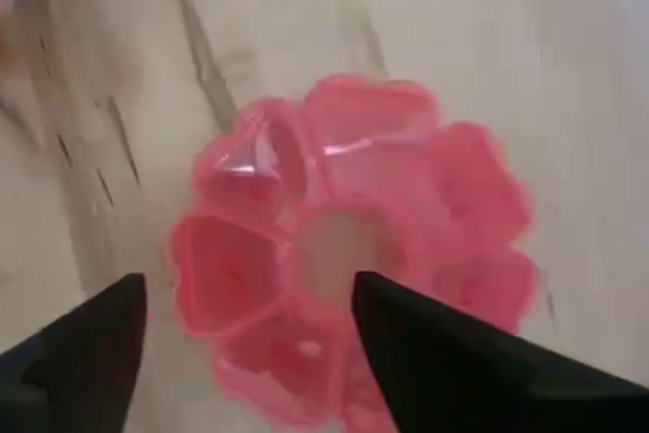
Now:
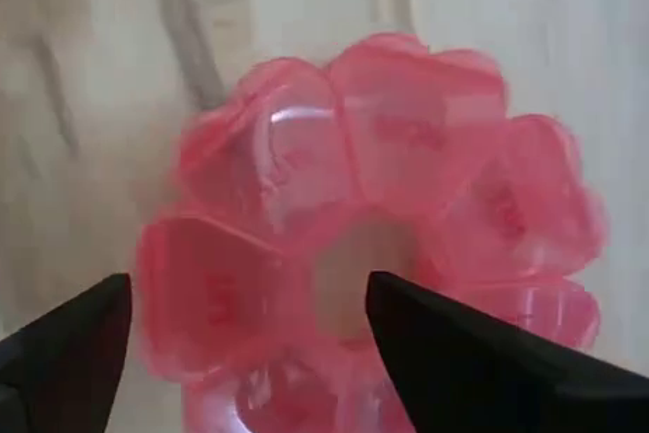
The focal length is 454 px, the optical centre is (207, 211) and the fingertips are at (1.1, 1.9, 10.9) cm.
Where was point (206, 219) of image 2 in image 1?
[218, 215]
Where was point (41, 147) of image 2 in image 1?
[112, 175]
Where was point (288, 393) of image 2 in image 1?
[289, 345]
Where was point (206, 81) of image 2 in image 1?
[229, 118]
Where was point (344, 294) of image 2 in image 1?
[327, 267]
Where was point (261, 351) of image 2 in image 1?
[266, 313]
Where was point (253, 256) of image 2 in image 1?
[256, 240]
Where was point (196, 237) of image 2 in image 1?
[212, 229]
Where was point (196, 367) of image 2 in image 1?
[218, 328]
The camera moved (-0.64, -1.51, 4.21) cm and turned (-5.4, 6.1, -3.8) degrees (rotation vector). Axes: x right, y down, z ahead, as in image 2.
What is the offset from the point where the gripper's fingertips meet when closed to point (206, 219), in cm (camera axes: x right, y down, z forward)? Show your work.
In image 1: (218, 215)
Lens distortion: small
With the camera's turn undone = (218, 215) rotated by (5.4, -6.1, 3.8) degrees = (171, 171)
Shift in y = 171 - 219 = -48 px
Pixels from centre = 171 - 211 = -40 px
Depth = (focal length * move down - pixels from centre * move ahead) / shift = (454 * (-1.51) - (-40) * 4.21) / (-48) = (-685.54 - (-168.4)) / (-48) = -517.14 / (-48) = 10.8 cm
Right of the camera = (x - centre x) * depth / focal length = (206 - 207) * 10.8 / 454 = 0.0 cm
Down from the camera = (y - centre y) * depth / focal length = (219 - 211) * 10.8 / 454 = 0.2 cm
From the fingertips = (right, down, depth) - fingertips = (0.0, 0.2, 10.8) - (1.1, 1.9, 10.9) = (-1.1, -1.7, -0.1) cm
Between the fingers? maybe
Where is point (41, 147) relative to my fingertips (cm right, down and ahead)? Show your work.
In image 1: (112, 175)
Lens distortion: small
With the camera's turn undone = (112, 175) rotated by (5.4, -6.1, 3.8) degrees = (63, 122)
Shift in y = 122 - 147 = -25 px
Pixels from centre = 122 - 211 = -89 px
Depth = (focal length * move down - pixels from centre * move ahead) / shift = (454 * (-1.51) - (-89) * 4.21) / (-25) = (-685.54 - (-374.69)) / (-25) = -310.85 / (-25) = 12.4 cm
Right of the camera = (x - centre x) * depth / focal length = (41 - 207) * 12.4 / 454 = -4.5 cm
Down from the camera = (y - centre y) * depth / focal length = (147 - 211) * 12.4 / 454 = -1.7 cm
From the fingertips = (right, down, depth) - fingertips = (-4.5, -1.7, 12.4) - (1.1, 1.9, 10.9) = (-5.6, -3.6, 1.5) cm
Between the fingers? no
